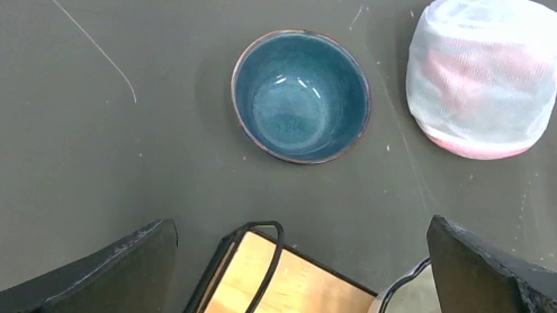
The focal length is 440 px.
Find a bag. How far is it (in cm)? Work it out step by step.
Position in the image: (487, 51)
Edges: (410, 55), (556, 93)
Size in pixels = sqrt((556 - 410)^2 + (93 - 55)^2) = 151 px
Physical size ≈ 15.8 cm
Distance = focal length * physical size / size in pixels = 440 * 15.8 / 151 = 46.0 cm
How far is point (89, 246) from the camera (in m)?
0.412
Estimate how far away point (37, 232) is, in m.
0.403
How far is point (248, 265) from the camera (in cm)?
28.1
